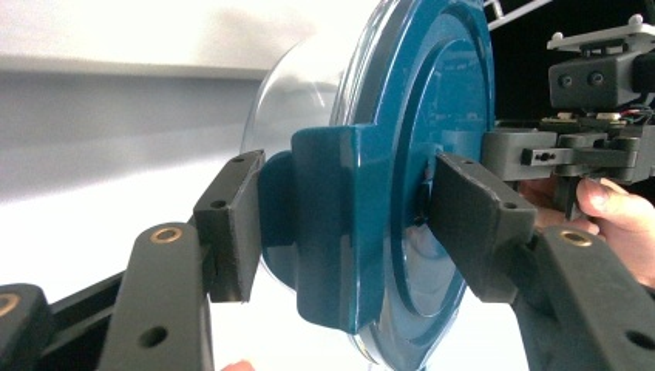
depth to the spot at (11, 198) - 107 millimetres
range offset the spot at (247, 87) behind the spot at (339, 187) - 118 millimetres
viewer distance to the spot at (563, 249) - 65 millimetres
